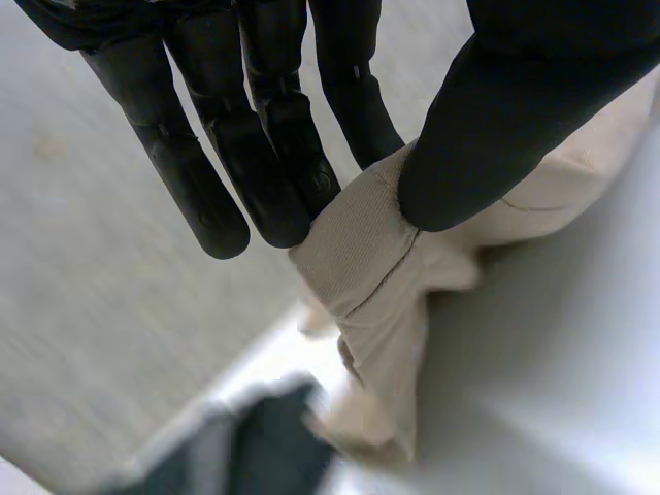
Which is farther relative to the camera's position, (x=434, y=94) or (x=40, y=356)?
(x=434, y=94)

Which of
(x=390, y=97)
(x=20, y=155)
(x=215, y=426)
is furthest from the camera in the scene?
(x=390, y=97)

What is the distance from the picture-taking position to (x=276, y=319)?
0.640 m

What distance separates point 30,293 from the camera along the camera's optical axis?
21.19 inches

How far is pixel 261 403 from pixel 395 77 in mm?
566

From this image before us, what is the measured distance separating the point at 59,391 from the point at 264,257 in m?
0.338

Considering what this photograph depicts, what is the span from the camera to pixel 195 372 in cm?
60.8

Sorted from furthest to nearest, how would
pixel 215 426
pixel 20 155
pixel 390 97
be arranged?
pixel 390 97 > pixel 20 155 > pixel 215 426

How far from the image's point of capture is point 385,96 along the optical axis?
673mm

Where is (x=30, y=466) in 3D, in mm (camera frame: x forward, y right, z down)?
(551, -412, 296)

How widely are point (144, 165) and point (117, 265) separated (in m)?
0.147

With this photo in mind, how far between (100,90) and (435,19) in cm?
54.7

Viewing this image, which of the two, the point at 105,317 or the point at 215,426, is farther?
the point at 105,317

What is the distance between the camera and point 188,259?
59.5cm

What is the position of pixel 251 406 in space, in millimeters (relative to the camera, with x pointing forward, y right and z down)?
(330, -65, 128)

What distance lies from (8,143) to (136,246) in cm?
20.2

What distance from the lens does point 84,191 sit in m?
0.550

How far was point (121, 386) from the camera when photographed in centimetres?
57.9

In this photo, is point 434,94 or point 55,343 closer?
point 55,343

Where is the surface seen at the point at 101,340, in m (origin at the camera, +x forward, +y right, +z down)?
(0.567, -0.324, 0.127)

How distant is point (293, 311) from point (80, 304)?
301 millimetres

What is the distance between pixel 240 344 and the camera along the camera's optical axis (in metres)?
0.626

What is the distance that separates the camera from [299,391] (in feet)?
1.211
